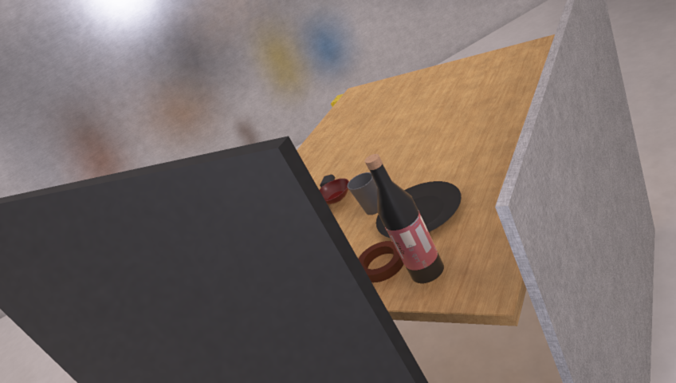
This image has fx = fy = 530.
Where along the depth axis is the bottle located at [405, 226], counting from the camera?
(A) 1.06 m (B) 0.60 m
A
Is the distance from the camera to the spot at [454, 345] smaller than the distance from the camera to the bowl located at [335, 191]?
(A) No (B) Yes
A
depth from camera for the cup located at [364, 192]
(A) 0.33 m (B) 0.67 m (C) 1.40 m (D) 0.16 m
C
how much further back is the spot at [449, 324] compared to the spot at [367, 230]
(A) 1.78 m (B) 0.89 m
B
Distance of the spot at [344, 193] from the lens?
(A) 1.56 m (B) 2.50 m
A
